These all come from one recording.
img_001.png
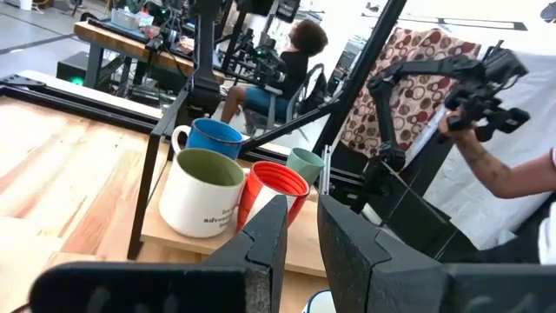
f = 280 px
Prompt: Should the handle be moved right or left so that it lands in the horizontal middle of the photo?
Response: Right.

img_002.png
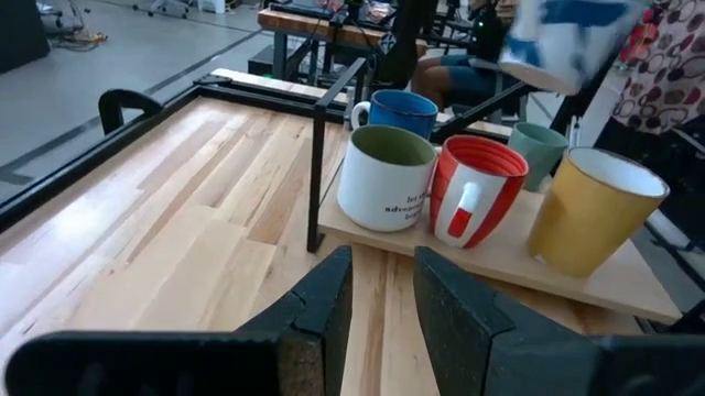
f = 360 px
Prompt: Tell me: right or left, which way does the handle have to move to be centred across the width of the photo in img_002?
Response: Left.

